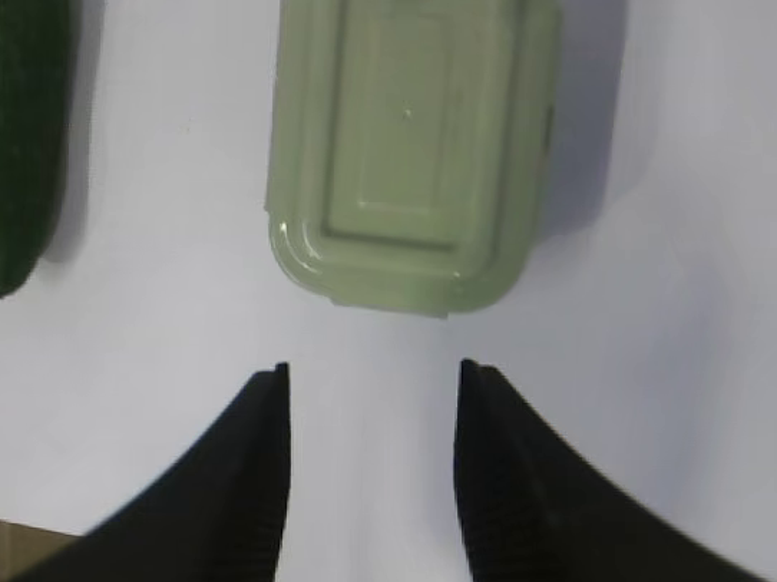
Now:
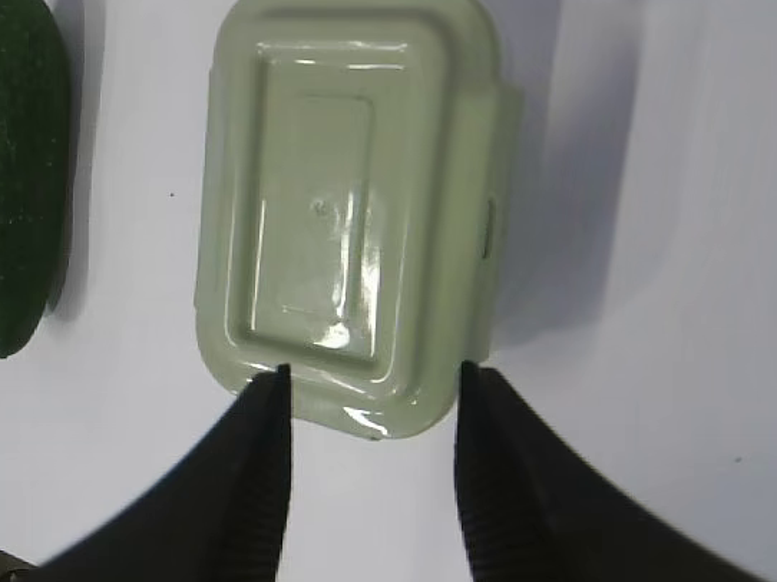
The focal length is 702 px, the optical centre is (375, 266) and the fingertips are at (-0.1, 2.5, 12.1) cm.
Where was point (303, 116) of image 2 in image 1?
[385, 35]
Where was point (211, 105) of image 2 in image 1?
[288, 25]
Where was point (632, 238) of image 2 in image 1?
[628, 144]
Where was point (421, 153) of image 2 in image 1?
[497, 64]
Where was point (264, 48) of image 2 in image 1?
out of view
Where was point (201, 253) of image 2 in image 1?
[276, 161]
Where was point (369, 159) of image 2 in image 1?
[448, 72]
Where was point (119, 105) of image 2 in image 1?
[125, 37]
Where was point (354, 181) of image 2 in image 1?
[436, 92]
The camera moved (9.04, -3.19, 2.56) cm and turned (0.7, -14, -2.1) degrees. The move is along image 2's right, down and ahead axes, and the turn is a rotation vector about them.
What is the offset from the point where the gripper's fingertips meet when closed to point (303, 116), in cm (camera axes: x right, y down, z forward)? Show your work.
Match in image 1: (385, 35)
Lens distortion: small
With the camera's turn undone = (385, 35) rotated by (-0.7, 14, 2.1) degrees = (569, 40)
Shift in x = 569 - 303 = 266 px
Pixels from centre = 569 - 375 = 194 px
Depth = (focal length * move right - pixels from centre * move ahead) / shift = (702 * 9.04 - 194 * 2.56) / 266 = (6346.08 - 496.64) / 266 = 5849.44 / 266 = 22.0 cm
Right of the camera = (x - centre x) * depth / focal length = (303 - 375) * 22.0 / 702 = -2.3 cm
Down from the camera = (y - centre y) * depth / focal length = (116 - 266) * 22.0 / 702 = -4.7 cm
Offset = (right, down, depth) - fingertips = (-2.3, -4.7, 22.0) - (-0.1, 2.5, 12.1) = (-2.2, -7.2, 9.9) cm
Between the fingers? no
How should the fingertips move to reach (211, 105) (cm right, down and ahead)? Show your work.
Match in image 1: (288, 25)
Lens distortion: small
With the camera's turn undone = (288, 25) rotated by (-0.7, 14, 2.1) degrees = (469, 34)
Shift in x = 469 - 211 = 258 px
Pixels from centre = 469 - 375 = 94 px
Depth = (focal length * move right - pixels from centre * move ahead) / shift = (702 * 9.04 - 94 * 2.56) / 258 = (6346.08 - 240.64) / 258 = 6105.44 / 258 = 23.7 cm
Right of the camera = (x - centre x) * depth / focal length = (211 - 375) * 23.7 / 702 = -5.5 cm
Down from the camera = (y - centre y) * depth / focal length = (105 - 266) * 23.7 / 702 = -5.4 cm
Offset = (right, down, depth) - fingertips = (-5.5, -5.4, 23.7) - (-0.1, 2.5, 12.1) = (-5.4, -7.9, 11.6) cm
Between the fingers? no
